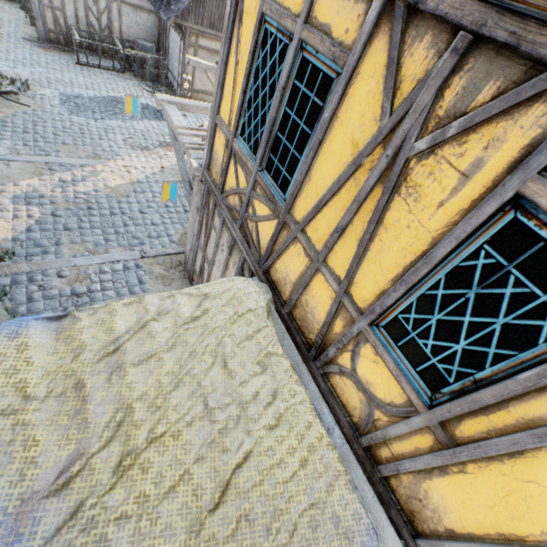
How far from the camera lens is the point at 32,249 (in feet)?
20.0

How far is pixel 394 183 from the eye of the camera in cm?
190

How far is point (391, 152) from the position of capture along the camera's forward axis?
1877 mm

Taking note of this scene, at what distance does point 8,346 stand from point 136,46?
17.4 metres

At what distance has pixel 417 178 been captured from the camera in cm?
179

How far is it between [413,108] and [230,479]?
2879mm

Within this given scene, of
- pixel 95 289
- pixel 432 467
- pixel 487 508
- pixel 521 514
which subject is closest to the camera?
pixel 521 514

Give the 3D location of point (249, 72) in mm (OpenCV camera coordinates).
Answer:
(-276, -2360, 3207)

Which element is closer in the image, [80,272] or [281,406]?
[281,406]

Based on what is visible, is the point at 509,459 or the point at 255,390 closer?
the point at 509,459

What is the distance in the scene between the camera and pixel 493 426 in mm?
1646

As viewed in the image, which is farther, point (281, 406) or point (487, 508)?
point (281, 406)

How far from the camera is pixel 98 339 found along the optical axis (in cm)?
240

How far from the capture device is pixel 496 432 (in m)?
1.64

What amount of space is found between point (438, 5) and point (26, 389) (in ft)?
11.9

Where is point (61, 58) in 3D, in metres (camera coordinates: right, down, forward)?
(-9.68, -9.79, 12.46)

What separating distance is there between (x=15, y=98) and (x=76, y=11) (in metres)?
6.72

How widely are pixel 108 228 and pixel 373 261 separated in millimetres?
7209

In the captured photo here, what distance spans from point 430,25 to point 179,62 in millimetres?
15027

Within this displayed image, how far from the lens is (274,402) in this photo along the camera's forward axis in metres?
2.54

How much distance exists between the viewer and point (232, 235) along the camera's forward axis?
14.5ft

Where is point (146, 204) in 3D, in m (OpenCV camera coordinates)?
(-3.80, -2.06, 8.18)

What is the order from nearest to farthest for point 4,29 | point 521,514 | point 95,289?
point 521,514, point 95,289, point 4,29
